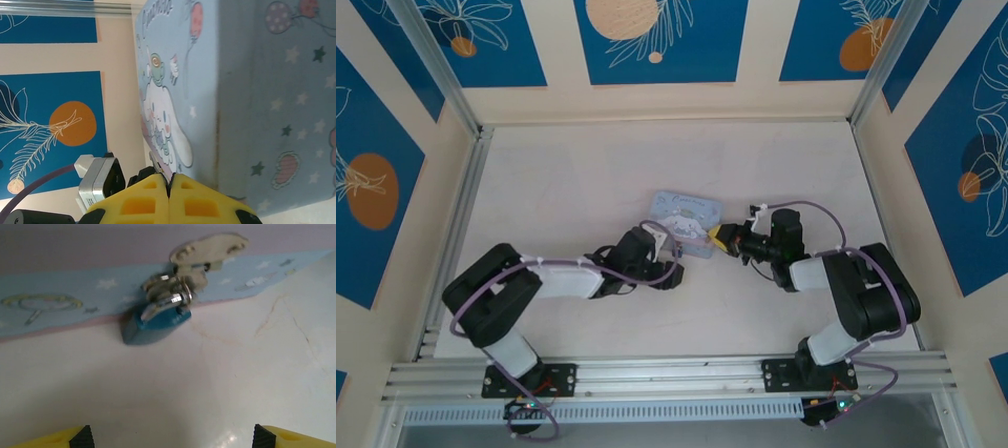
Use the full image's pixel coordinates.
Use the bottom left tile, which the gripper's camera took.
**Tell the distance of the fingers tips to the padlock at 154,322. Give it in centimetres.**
4.7 centimetres.

